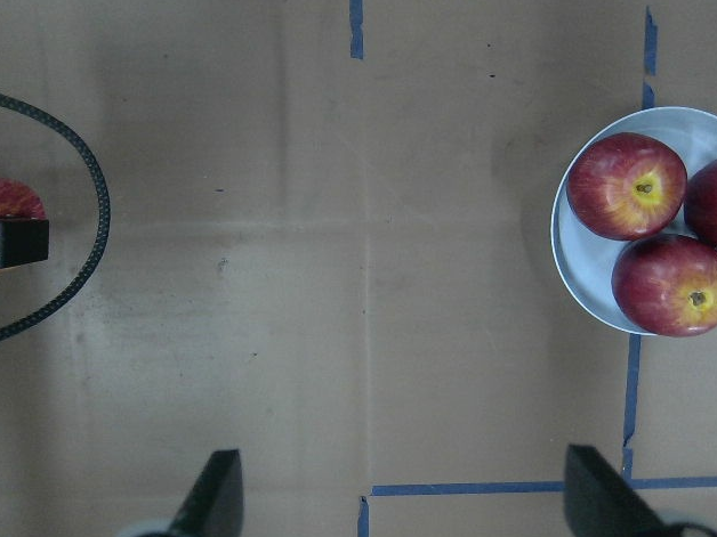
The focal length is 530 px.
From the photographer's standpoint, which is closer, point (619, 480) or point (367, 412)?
point (619, 480)

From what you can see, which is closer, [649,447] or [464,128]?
[464,128]

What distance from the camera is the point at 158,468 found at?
0.465 meters

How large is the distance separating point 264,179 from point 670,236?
1.047ft

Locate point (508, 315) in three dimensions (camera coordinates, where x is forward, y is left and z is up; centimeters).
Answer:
(44.6, -12.7, -4.0)

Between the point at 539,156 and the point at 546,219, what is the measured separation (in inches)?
2.03

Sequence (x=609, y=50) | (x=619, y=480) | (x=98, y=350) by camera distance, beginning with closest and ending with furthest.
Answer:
1. (x=619, y=480)
2. (x=609, y=50)
3. (x=98, y=350)

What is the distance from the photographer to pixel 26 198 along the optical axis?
0.371 metres

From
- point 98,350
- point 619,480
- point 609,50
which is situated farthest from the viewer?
point 98,350

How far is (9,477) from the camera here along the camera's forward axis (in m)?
0.466

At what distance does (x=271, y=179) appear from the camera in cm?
43.0

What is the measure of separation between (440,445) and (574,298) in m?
0.172

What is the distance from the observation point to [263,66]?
41.8 centimetres

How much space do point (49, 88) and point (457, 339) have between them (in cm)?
38.9

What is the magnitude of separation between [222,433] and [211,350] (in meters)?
0.075

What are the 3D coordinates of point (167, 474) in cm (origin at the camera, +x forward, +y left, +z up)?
(46.6, 16.8, -18.2)

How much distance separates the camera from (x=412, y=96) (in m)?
0.421

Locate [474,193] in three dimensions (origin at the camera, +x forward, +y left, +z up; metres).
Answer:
(0.431, -0.095, 0.062)

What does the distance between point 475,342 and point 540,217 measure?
118mm

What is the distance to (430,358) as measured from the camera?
451 millimetres

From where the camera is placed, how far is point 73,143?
1.396 feet

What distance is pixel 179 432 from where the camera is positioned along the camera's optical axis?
1.510 feet
